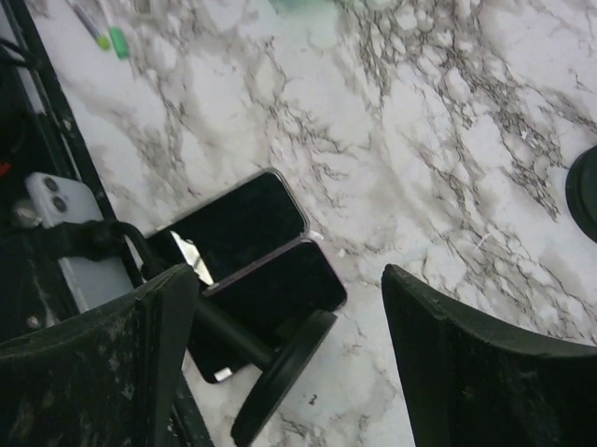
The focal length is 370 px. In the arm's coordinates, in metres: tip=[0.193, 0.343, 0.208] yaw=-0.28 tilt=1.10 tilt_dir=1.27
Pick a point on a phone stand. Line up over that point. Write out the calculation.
Phone stand: at (581, 182)
Spot straight below the gripper: (289, 295)
Offset right in the image ≈ 0.278 m
Offset up in the image ≈ 0.101 m
Image right, in the arm's axes = (cos(yaw), sin(yaw)) = (cos(-0.28), sin(-0.28)) = (0.961, -0.276)
Image up, in the arm's axes = (-sin(yaw), cos(yaw)) = (0.276, 0.961)
Move = offset right · image right + offset up · image up = 0.278 · (0.961, -0.276) + 0.101 · (0.276, 0.961) = (0.295, 0.020) m
Target = tip + move = (0.193, 0.343) + (0.295, 0.020) = (0.488, 0.363) m
Length of the move = √(0.295² + 0.020²) = 0.296 m
Lined up to begin with (within 0.02 m)? 0.296 ≥ 0.02, so no
